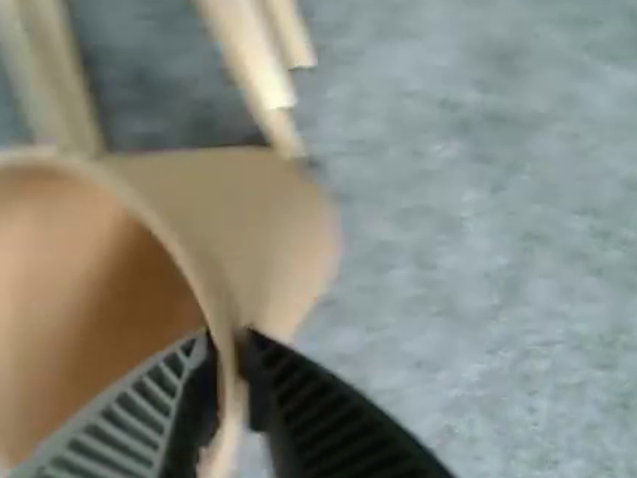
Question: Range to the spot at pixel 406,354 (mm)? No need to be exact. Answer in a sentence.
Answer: Seen from the camera, the spot at pixel 406,354 lies at a depth of 218 mm.

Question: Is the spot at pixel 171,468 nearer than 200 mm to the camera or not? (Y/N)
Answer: Y.

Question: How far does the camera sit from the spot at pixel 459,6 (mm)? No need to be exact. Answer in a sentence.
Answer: The spot at pixel 459,6 appears at a camera distance of 171 mm.

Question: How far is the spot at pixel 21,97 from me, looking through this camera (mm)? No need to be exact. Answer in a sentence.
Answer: From where the picture was taken, the spot at pixel 21,97 is about 204 mm away.

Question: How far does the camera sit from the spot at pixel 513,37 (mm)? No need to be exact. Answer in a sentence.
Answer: The camera depth at the spot at pixel 513,37 is 172 mm.

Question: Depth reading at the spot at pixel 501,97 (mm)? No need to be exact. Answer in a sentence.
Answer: The camera depth at the spot at pixel 501,97 is 179 mm.

